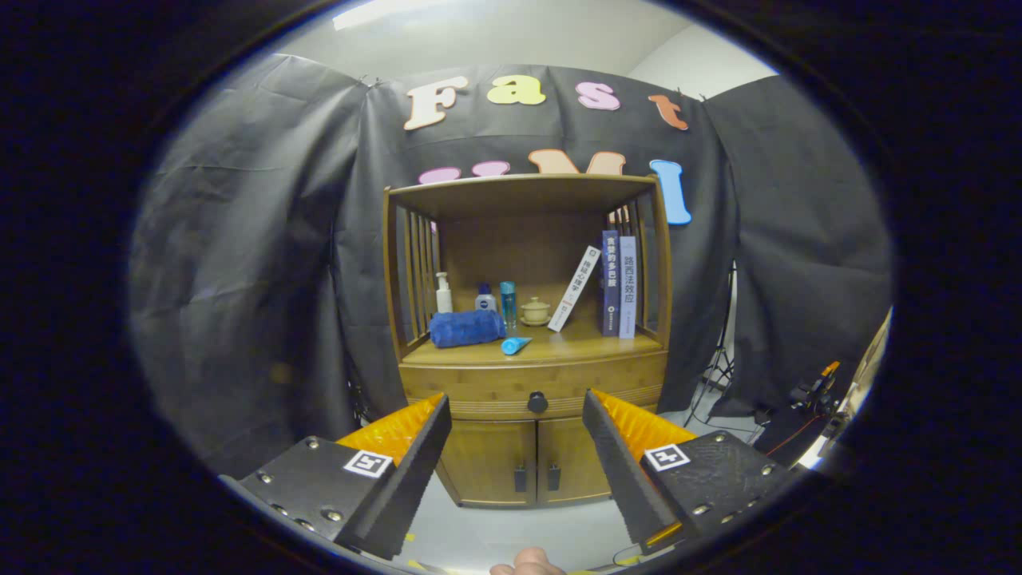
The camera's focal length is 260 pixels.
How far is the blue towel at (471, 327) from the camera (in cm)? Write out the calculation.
Actual size ≈ 17.0 cm
Opposite edges: (431, 331), (504, 324)
Size in pixels = √((504 - 431)² + (331 - 324)²) = 73 px
Depth = focal length × actual size / size in pixels = 260 × 17.0 / 73 = 60.5 cm
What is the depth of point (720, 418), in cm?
102.8
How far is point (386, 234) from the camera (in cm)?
44.2
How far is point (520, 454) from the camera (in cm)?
53.0
